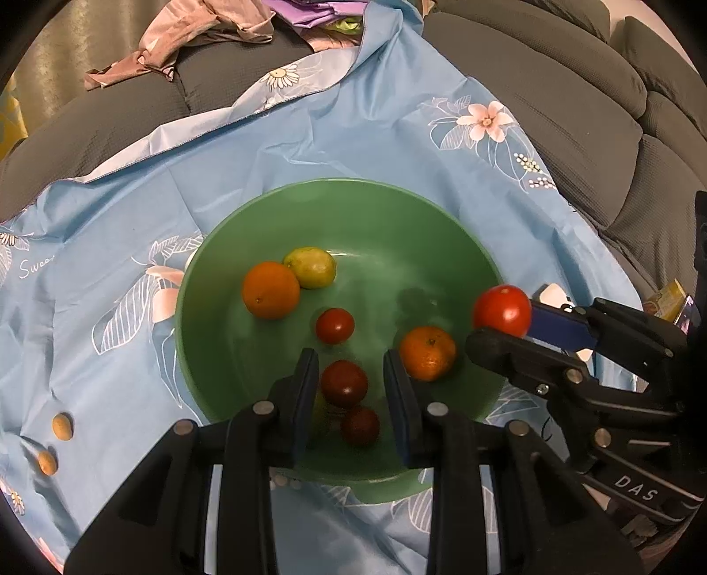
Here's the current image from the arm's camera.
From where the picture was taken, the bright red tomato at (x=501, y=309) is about 99 mm away.
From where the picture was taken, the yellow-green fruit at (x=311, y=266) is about 214 mm away.
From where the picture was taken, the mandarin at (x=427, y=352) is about 176 mm away.
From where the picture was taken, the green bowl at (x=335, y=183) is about 202 mm away.
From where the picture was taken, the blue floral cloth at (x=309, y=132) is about 358 mm away.
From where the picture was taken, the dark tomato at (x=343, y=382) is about 170 mm away.
